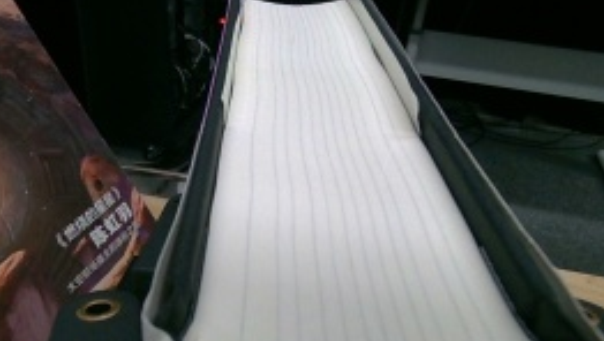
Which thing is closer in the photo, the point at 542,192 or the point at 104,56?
the point at 104,56

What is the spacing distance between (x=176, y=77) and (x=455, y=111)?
1101mm

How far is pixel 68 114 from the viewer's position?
0.202 metres

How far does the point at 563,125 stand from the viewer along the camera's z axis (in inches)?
76.76

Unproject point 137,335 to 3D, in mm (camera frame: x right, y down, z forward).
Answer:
(-23, 23, 67)

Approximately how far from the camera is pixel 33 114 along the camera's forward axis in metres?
0.187

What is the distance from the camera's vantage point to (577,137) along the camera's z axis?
1942 mm

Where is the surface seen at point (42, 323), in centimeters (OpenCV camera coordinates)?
(-9.5, 5.6, 17.2)

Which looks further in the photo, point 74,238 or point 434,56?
point 434,56

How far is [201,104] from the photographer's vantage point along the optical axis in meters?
1.685

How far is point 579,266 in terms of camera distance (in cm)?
134.6

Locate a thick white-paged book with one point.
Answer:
(356,236)

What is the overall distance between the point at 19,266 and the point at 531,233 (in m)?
1.483

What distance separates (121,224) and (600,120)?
204.3cm

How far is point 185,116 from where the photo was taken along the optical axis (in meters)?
1.589

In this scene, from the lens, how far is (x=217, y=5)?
1.811 meters

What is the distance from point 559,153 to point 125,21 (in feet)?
4.910

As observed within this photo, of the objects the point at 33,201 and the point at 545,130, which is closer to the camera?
the point at 33,201
